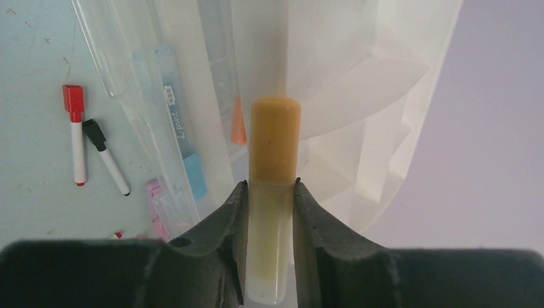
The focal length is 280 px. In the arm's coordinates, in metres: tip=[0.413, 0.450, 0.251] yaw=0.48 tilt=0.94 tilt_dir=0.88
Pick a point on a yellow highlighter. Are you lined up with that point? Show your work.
Yellow highlighter: pixel (274, 131)
Where the gripper would land if lowered straight down: (183, 140)
Gap right in the picture ≈ -0.004 m
Gap up in the picture ≈ 0.036 m
Picture right, in the arm's axes = (cos(yaw), sin(yaw)) = (cos(0.48), sin(0.48)) = (0.887, 0.462)
Picture up, in the arm's axes = (-sin(yaw), cos(yaw)) = (-0.462, 0.887)
Move = gap right × picture right + gap up × picture up = -0.004 × (0.887, 0.462) + 0.036 × (-0.462, 0.887) = (-0.020, 0.030) m
Target = tip + move = (0.413, 0.450) + (-0.020, 0.030) = (0.393, 0.480) m
Length of the move = √((-0.020)² + 0.030²) = 0.036 m
Lined up (within 0.02 m)? 0.036 ≥ 0.02, so no
